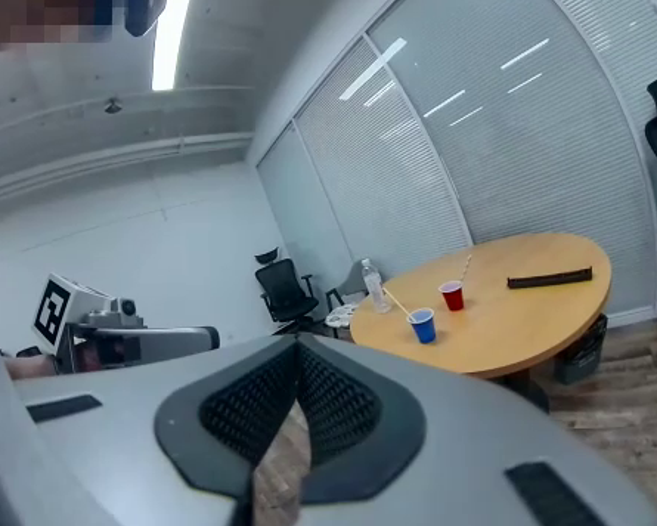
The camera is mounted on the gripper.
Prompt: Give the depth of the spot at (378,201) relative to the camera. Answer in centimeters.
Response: 173.2 centimeters

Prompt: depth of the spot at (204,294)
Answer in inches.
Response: 100.5 inches

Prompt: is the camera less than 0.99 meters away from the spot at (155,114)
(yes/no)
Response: no

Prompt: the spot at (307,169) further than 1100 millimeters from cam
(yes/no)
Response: yes

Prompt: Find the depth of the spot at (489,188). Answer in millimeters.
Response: 1128 millimeters

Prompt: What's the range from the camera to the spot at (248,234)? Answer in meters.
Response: 2.902 meters

